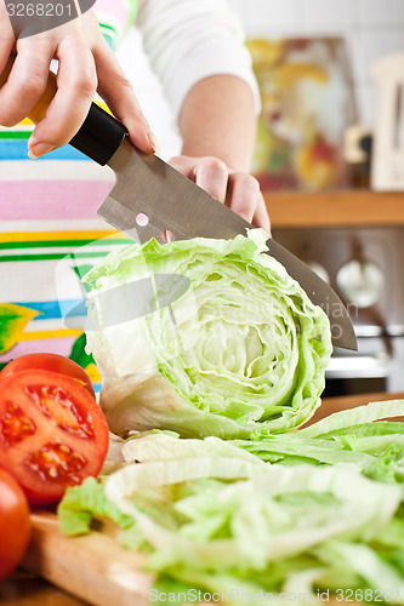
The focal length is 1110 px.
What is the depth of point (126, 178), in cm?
66.9
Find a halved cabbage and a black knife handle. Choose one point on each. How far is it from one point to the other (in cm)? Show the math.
Halved cabbage: at (204, 338), depth ≈ 63.9 cm
Black knife handle: at (100, 135), depth ≈ 64.6 cm
Difference in the image plane ≈ 13.3 cm
Depth difference = 64.6 − 63.9 = 0.7 cm
Distance = √(difference in the image plane² + depth difference²) = √(13.3² + 0.7²) = 13.3 cm
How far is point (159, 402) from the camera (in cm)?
63.7
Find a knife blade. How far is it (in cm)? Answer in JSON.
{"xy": [198, 216], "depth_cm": 67.4}
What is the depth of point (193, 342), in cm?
63.7
